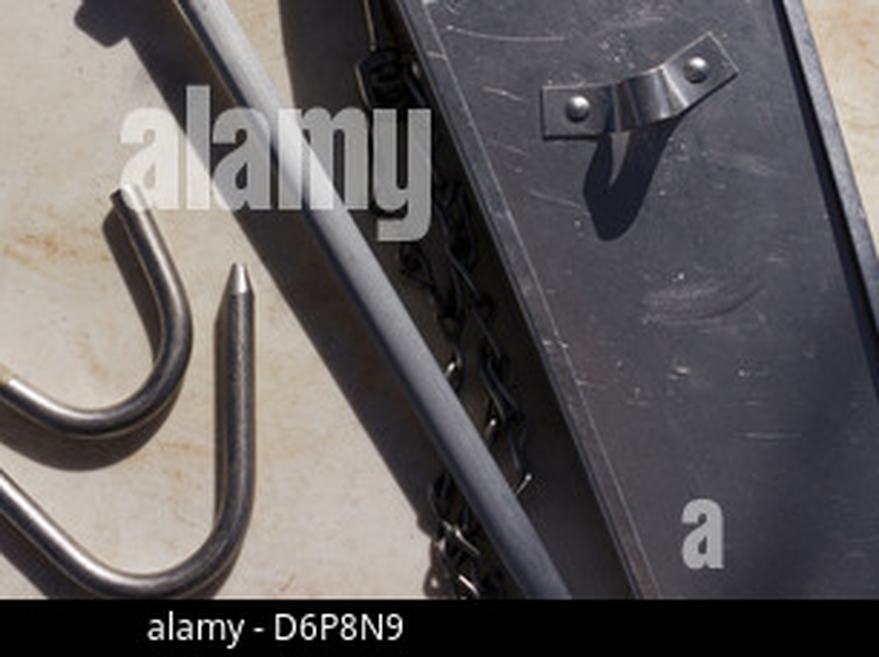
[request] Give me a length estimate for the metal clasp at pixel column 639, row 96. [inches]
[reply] ~2.4 inches
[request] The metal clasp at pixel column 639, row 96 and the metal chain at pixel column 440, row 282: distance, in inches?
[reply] ~3.8 inches
